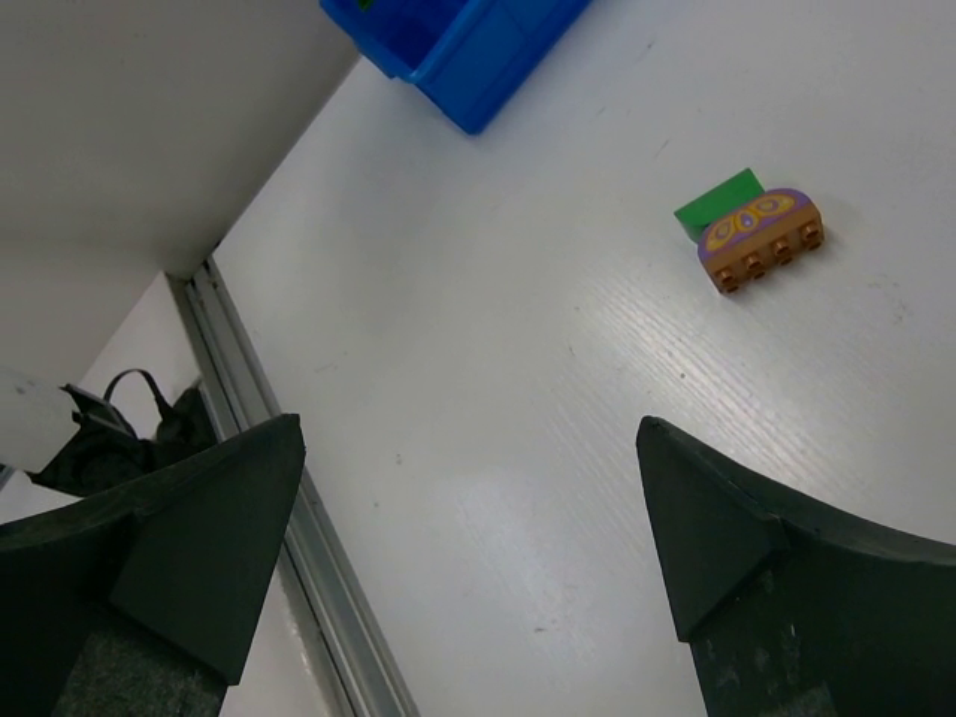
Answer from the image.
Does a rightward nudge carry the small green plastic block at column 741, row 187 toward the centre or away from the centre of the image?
away from the centre
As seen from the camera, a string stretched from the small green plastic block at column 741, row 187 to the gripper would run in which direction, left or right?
left
